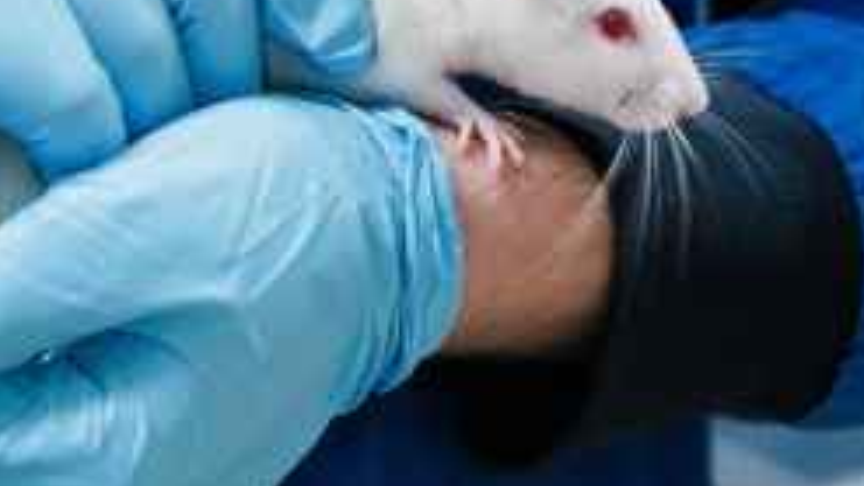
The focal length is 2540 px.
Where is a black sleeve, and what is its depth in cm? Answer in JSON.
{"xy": [694, 295], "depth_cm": 71.7}
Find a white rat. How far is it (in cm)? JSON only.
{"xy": [428, 5], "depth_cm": 71.1}
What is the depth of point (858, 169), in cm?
73.6
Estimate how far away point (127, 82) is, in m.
0.64
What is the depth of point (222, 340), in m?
0.63
